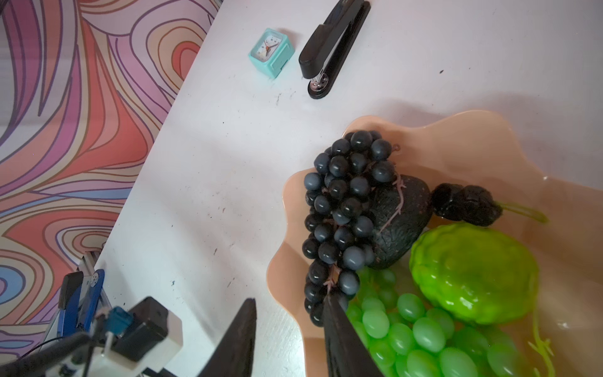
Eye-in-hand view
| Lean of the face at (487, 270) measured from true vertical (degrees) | 83 deg |
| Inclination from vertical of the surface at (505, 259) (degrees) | 57 deg |
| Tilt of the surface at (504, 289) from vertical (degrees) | 64 deg |
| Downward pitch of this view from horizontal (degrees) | 62 deg |
